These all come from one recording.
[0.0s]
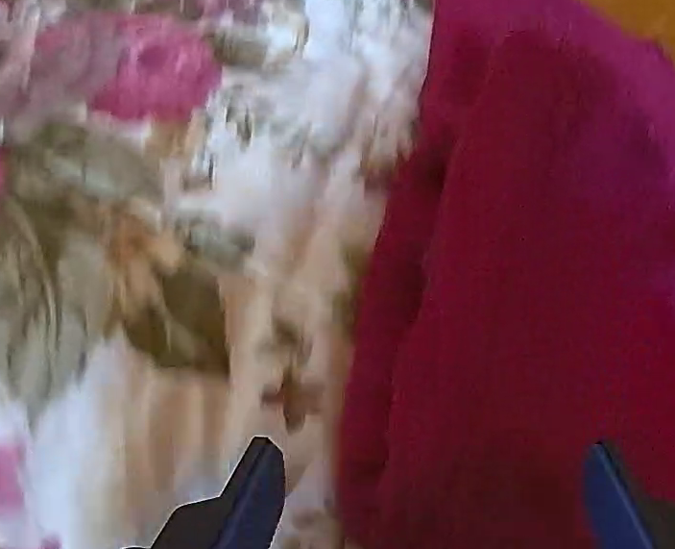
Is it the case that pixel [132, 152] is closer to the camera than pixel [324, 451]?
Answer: No
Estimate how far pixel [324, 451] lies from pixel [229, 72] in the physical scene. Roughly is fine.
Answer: 14 cm
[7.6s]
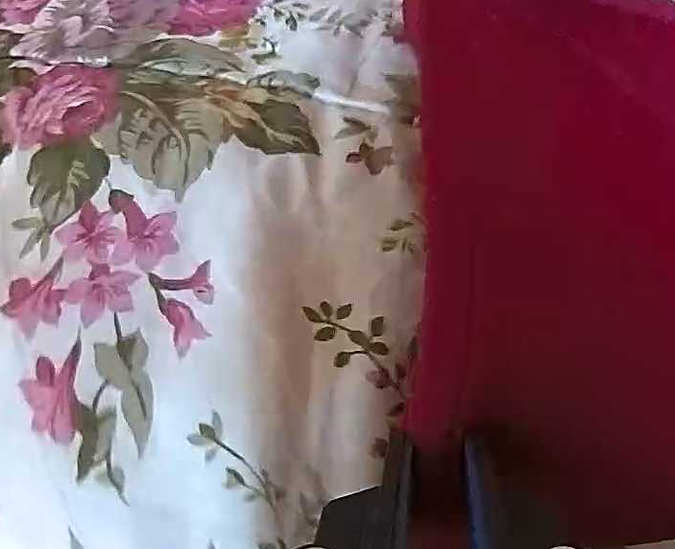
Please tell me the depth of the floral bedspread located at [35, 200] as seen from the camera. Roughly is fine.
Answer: 16 cm
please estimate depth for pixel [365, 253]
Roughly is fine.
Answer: 16 cm
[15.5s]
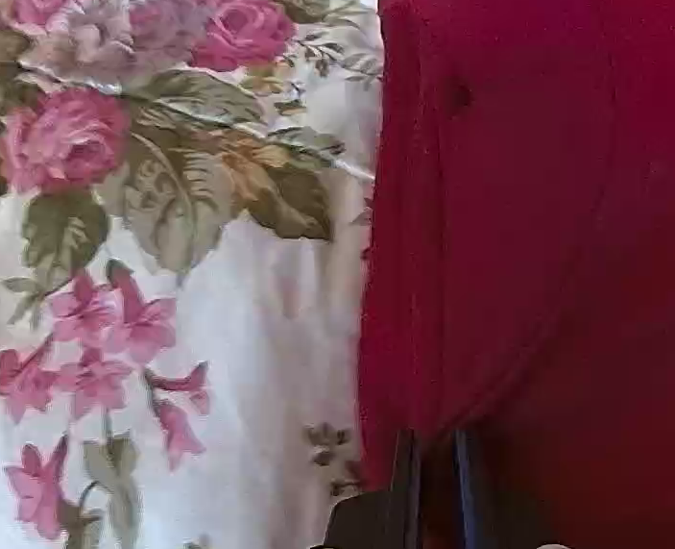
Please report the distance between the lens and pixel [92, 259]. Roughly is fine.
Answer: 16 cm
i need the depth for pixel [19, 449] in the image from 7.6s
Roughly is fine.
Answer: 12 cm
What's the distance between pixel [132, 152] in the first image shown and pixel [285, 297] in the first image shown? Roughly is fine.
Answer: 6 cm
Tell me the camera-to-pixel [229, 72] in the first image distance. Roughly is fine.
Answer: 20 cm
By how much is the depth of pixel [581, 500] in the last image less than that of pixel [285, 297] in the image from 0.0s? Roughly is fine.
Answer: 4 cm
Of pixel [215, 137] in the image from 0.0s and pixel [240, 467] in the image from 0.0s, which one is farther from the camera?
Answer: Pixel [215, 137] in the image from 0.0s
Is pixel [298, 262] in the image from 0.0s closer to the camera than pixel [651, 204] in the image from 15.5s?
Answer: No
